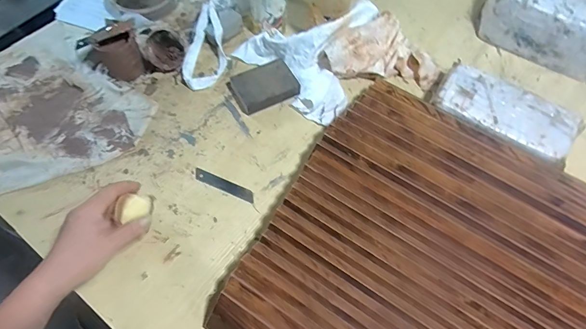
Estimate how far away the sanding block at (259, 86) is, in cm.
61.7
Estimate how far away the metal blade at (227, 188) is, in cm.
54.2
